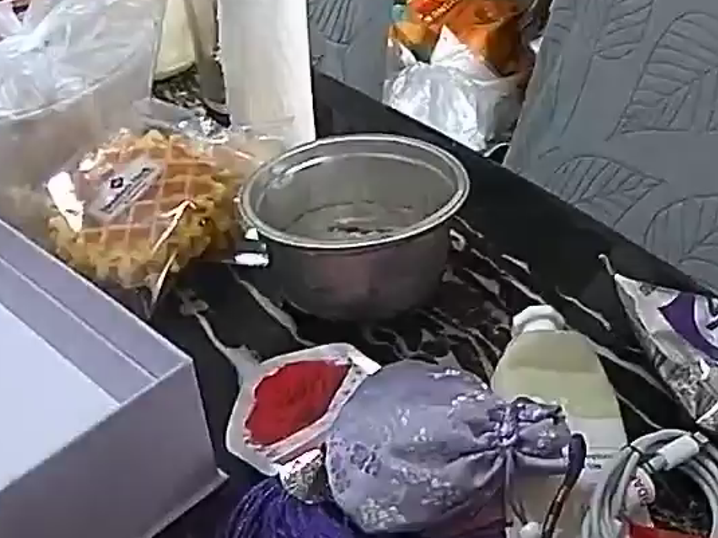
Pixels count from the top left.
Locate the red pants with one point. I don't see the red pants anywhere in the frame.
